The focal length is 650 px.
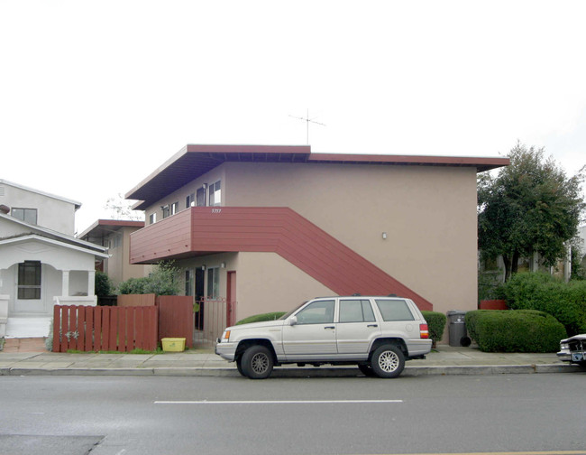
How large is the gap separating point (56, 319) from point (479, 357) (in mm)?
10910

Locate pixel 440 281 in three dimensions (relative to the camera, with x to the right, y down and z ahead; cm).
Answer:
(487, 177, 2134)

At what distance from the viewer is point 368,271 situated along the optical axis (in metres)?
20.0

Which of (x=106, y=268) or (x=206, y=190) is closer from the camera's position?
(x=206, y=190)

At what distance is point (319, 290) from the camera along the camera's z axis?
1941cm

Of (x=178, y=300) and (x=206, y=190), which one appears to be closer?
(x=178, y=300)

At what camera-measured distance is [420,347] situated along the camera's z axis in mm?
13375

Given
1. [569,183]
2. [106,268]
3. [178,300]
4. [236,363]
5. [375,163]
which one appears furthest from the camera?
[106,268]

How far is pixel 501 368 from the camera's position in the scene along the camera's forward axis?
14742 millimetres

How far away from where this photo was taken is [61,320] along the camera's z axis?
54.9 feet

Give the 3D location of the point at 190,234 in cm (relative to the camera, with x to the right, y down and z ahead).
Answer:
(-304, 20, 1917)

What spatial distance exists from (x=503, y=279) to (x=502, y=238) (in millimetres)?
2321

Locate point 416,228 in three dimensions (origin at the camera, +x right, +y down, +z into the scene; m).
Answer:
(4.13, 0.05, 21.50)

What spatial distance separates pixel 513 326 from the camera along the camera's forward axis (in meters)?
17.3

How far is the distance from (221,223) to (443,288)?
25.2 ft

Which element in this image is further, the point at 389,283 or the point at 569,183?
the point at 569,183

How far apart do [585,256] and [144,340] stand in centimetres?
2294

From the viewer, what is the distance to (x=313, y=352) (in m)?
13.2

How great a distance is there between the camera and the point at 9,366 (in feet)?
46.1

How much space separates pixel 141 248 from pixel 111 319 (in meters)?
10.1

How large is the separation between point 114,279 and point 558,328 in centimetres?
2674

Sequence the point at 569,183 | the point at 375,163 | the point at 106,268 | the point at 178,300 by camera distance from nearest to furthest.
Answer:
the point at 178,300 → the point at 375,163 → the point at 569,183 → the point at 106,268

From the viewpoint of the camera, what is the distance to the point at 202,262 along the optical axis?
2402 centimetres
